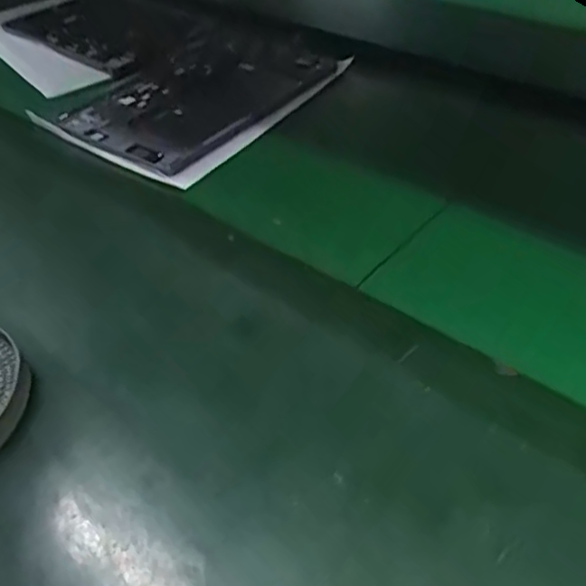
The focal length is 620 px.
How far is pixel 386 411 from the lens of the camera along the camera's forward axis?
1.079ft

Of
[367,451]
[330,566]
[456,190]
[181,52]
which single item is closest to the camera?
[330,566]

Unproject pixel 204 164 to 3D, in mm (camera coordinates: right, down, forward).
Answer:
(-76, -111, 534)

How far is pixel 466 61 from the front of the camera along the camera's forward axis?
1085 millimetres

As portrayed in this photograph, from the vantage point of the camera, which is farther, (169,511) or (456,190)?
(456,190)

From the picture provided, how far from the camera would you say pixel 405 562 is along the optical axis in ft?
0.897

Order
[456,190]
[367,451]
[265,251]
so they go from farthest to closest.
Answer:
[456,190] > [265,251] > [367,451]

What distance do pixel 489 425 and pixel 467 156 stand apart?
1.210ft

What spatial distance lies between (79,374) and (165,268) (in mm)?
94

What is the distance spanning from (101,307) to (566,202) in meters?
0.505

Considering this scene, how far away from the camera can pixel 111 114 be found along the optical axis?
614 mm

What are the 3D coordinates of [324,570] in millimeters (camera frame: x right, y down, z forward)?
(14, 124, 277)

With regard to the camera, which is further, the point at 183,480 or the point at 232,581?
the point at 183,480

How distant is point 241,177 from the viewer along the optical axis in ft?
1.664

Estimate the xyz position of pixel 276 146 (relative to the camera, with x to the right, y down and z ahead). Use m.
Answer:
(-0.014, -0.127, 0.535)

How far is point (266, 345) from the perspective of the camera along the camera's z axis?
372mm

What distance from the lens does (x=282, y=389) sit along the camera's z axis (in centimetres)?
34.7

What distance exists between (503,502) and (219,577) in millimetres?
135

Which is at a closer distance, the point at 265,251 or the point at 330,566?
the point at 330,566

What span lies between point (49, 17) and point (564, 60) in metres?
0.889

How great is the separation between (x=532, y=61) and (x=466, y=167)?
64.7cm

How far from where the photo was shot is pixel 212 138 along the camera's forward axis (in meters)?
0.549

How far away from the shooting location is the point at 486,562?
0.880ft
